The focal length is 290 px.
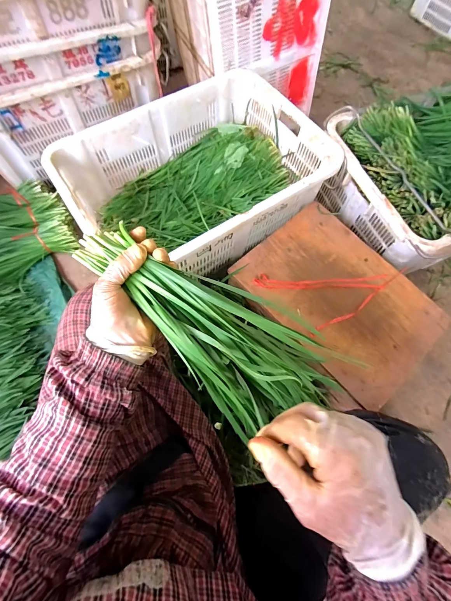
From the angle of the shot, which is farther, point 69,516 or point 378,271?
point 378,271

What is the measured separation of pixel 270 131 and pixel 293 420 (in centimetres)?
90.8

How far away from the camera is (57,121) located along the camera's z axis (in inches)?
35.08

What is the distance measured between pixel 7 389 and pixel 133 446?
0.53 m

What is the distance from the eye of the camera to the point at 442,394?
0.87m

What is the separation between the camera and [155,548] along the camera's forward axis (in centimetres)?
34.3

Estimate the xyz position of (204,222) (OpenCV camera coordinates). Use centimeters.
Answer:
(-6.1, -22.9, 83.9)

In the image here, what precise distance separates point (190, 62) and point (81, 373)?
3.914ft

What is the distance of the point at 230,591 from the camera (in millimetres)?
310

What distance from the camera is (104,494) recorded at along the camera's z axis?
399 mm

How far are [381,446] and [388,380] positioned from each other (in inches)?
17.55

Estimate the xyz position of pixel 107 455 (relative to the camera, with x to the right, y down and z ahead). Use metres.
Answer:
(-0.127, 0.166, 0.307)

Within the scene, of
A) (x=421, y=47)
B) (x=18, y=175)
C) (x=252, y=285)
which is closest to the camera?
(x=252, y=285)

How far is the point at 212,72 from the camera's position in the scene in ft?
2.93

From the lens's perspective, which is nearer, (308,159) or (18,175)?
(308,159)

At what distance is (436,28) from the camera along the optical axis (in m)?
1.53

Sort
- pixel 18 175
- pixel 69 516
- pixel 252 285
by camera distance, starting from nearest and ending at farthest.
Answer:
pixel 69 516
pixel 252 285
pixel 18 175

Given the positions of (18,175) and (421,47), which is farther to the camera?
(421,47)

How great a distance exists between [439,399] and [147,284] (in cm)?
96.3

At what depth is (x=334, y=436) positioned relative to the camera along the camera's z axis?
0.23 meters

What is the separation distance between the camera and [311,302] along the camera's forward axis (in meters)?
0.68

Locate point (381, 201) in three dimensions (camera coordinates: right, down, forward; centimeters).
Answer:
(37.9, -24.1, 69.6)

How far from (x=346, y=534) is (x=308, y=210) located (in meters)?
0.70
